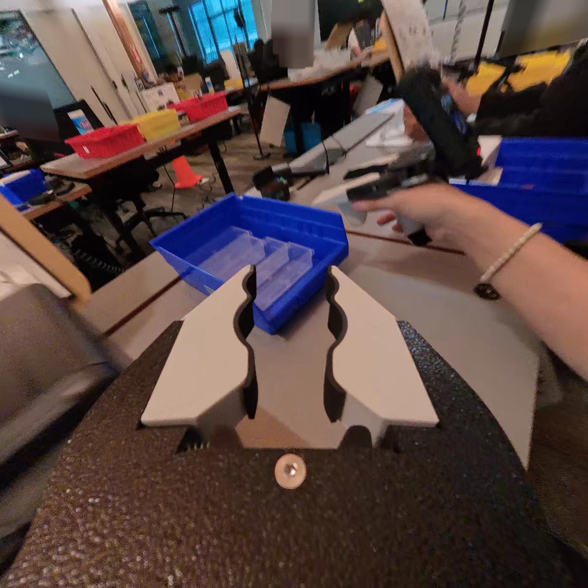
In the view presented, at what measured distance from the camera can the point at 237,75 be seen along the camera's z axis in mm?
4613

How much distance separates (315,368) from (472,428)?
285 mm

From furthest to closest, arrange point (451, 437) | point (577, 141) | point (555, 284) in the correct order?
point (577, 141) > point (555, 284) > point (451, 437)

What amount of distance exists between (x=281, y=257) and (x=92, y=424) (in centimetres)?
44.2

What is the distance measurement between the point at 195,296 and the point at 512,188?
55.6cm

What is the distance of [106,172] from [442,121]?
1783mm

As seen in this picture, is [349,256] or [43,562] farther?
[349,256]

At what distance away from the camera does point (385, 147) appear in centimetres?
89.9

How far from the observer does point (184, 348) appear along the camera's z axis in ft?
0.27

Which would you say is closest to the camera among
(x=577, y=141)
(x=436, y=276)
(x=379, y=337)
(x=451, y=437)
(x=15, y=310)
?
(x=451, y=437)

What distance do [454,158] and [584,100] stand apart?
0.55 metres

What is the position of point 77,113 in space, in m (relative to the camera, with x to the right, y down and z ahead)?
(-1.364, -1.134, 1.614)

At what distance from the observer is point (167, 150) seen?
5.600ft

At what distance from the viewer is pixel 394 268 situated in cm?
44.7

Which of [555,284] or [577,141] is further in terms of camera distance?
[577,141]

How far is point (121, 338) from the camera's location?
0.45 m

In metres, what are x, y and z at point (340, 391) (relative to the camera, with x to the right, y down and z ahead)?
(0.013, 0.027, 0.070)

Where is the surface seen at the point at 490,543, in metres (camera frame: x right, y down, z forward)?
(0.032, 0.040, 0.041)

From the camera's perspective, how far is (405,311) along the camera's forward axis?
0.38 metres

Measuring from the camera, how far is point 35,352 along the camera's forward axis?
0.14 meters

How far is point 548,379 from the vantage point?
528mm

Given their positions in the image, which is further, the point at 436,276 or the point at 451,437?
the point at 436,276

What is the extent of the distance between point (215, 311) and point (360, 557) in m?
0.08
